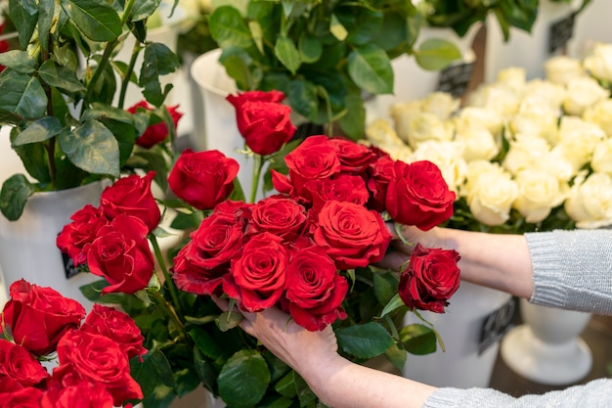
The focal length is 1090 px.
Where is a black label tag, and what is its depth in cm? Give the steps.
Pixel: (497, 325)
Endpoints: (478, 354), (514, 300)
Apparent size = √((514 - 478)² + (354 - 300)²) = 65 px
True size ≈ 8.2 cm
Distance = focal length · true size / apparent size = 1090 · 8.2 / 65 = 137.5 cm
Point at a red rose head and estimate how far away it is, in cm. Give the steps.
Pixel: (202, 177)
Endpoints: (168, 182), (237, 173)
Apparent size = √((237 - 168)² + (182 - 173)²) = 70 px
True size ≈ 6.3 cm
Distance = focal length · true size / apparent size = 1090 · 6.3 / 70 = 98.1 cm
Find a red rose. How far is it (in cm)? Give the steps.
Pixel: (96, 365)
Endpoints: (58, 343), (142, 392)
Apparent size = √((142 - 58)² + (392 - 343)²) = 97 px
True size ≈ 7.4 cm
Distance = focal length · true size / apparent size = 1090 · 7.4 / 97 = 83.2 cm
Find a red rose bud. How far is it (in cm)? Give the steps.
Pixel: (315, 289)
Endpoints: (309, 247), (320, 329)
Apparent size = √((320 - 309)² + (329 - 247)²) = 83 px
True size ≈ 6.9 cm
Distance = focal length · true size / apparent size = 1090 · 6.9 / 83 = 90.6 cm
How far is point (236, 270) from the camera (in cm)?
90.6
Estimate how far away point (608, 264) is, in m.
1.141
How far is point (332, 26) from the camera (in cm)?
125.2
